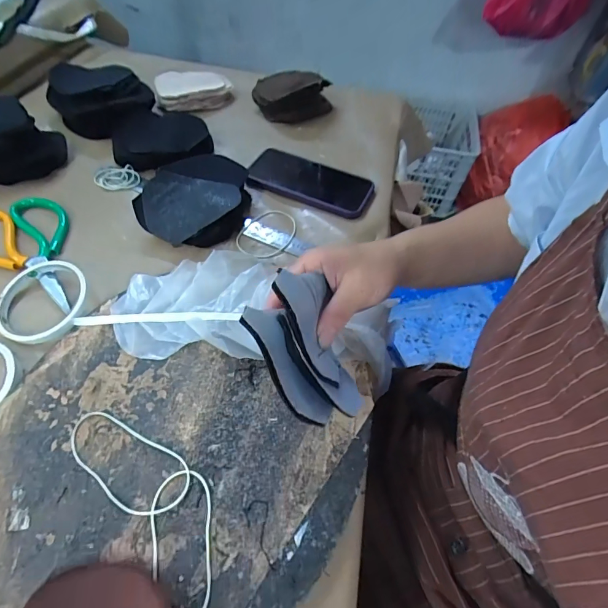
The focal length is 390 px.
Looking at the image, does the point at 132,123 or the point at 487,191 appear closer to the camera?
the point at 132,123

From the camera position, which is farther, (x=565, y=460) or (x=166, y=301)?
(x=166, y=301)

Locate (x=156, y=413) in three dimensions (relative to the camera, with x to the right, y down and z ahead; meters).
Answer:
(-0.122, 0.090, 0.323)

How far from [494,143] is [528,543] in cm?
128.6

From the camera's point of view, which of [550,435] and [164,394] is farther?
[164,394]

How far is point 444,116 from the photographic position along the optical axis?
4.700ft

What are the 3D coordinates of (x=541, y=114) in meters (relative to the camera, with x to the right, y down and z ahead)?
(0.730, -0.582, 1.205)

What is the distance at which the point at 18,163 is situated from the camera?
459 mm

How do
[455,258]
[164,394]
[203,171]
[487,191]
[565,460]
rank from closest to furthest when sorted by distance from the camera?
1. [565,460]
2. [164,394]
3. [455,258]
4. [203,171]
5. [487,191]

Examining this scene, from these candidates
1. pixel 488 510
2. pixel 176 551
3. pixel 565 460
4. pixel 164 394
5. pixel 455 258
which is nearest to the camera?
pixel 565 460

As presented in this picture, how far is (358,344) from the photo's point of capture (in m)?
0.375

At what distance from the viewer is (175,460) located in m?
0.303

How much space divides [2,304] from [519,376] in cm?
44.3

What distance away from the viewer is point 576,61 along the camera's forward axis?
1.173m

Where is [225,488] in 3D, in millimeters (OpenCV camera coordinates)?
(-59, 139, 294)

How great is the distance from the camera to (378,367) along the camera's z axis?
0.386m

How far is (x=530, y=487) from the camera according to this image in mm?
228

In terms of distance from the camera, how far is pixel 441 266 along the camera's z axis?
0.364 metres

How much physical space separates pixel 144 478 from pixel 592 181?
1.262 ft

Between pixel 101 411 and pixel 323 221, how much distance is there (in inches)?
12.64

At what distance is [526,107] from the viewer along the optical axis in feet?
4.051

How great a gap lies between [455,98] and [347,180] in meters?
1.143

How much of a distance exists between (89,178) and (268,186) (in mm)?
223
